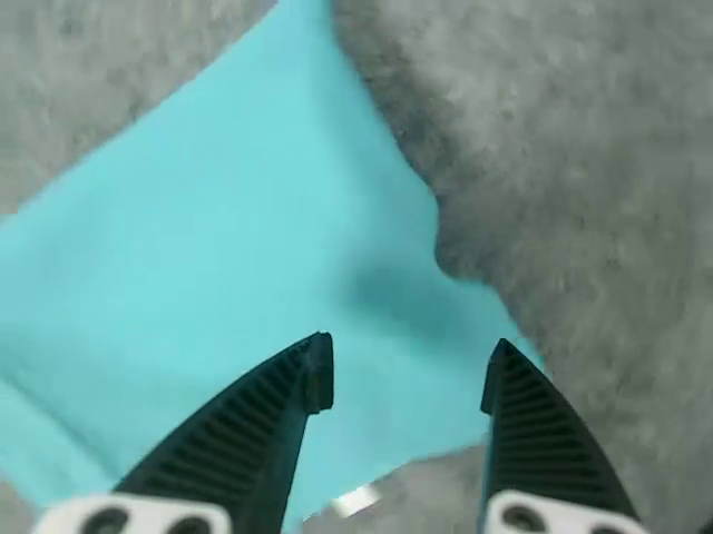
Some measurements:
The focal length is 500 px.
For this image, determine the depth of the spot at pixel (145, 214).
16.9 cm
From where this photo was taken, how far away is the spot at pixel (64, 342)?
17.6 cm
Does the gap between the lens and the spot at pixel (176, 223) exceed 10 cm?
Yes
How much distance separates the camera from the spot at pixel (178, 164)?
16.6 cm
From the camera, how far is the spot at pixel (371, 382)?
18.5 cm
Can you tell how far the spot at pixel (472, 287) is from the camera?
17.9 cm
